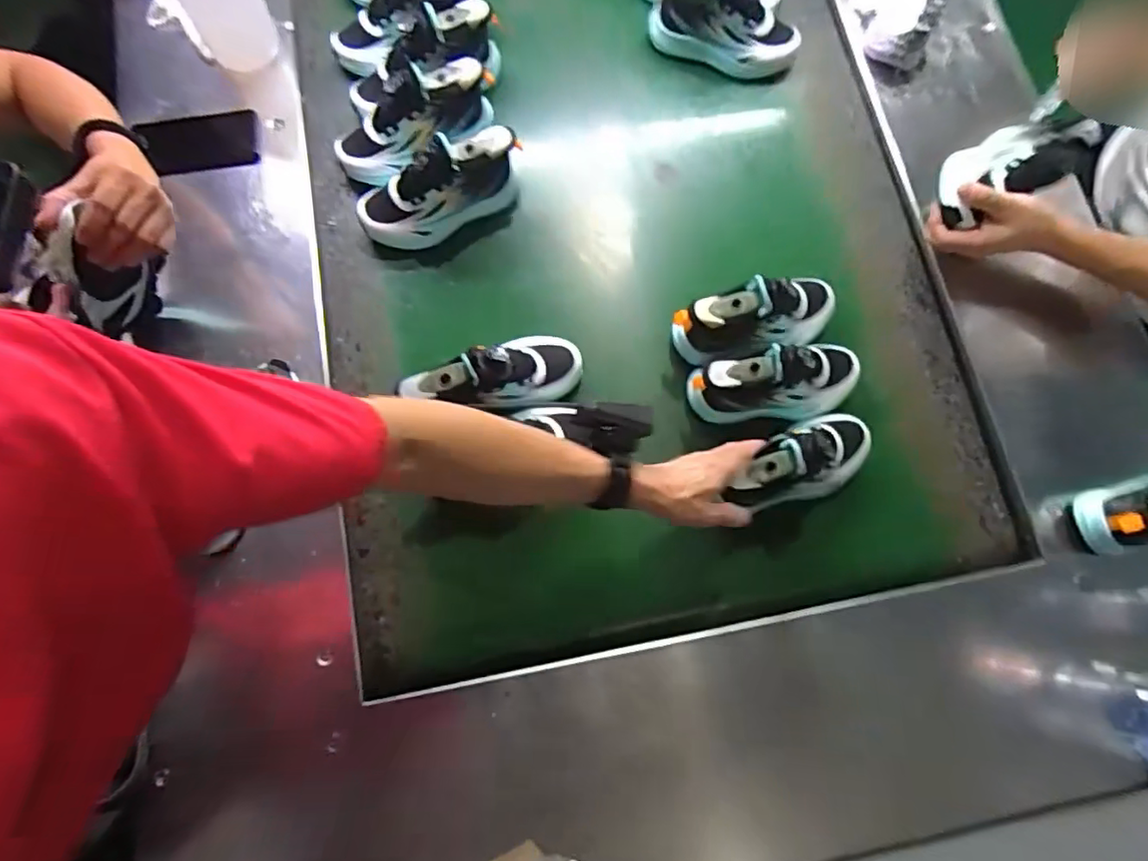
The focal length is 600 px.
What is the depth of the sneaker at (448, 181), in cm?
75.0
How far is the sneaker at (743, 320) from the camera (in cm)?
73.0
